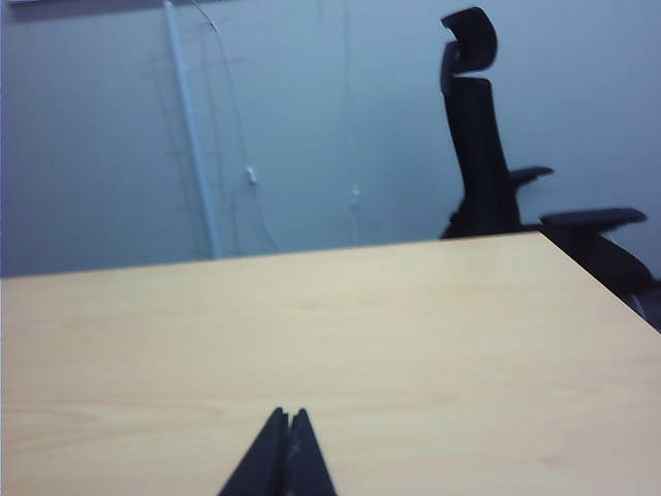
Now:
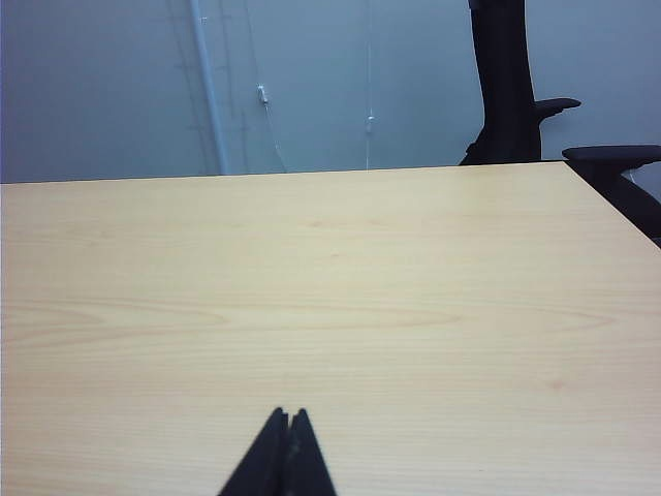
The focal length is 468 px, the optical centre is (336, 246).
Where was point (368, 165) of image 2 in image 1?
[355, 237]
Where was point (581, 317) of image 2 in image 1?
[569, 391]
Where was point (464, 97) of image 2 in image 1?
[442, 170]
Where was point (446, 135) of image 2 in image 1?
[429, 205]
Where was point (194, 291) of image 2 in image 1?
[191, 383]
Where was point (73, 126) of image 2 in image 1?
[66, 213]
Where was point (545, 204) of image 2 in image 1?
[526, 276]
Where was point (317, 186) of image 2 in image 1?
[308, 267]
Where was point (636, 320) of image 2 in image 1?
[622, 391]
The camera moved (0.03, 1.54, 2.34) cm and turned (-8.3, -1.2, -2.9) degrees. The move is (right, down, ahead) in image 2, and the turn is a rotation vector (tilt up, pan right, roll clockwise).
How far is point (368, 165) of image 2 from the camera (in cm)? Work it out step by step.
In image 1: (355, 237)
Lens distortion: small
Without the rotation = (355, 237) rotated by (8.3, 1.2, 2.9) degrees = (367, 170)
Parallax in y = 170 − 165 = 5 px, too small to triangulate
Estimated depth ≈ 201.3 cm
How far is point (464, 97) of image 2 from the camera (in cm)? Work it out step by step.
In image 1: (442, 170)
Lens distortion: small
Without the rotation = (442, 170) rotated by (8.3, 1.2, 2.9) degrees = (462, 104)
Parallax in y = 104 − 97 = 7 px, too small to triangulate
Estimated depth ≈ 186.3 cm
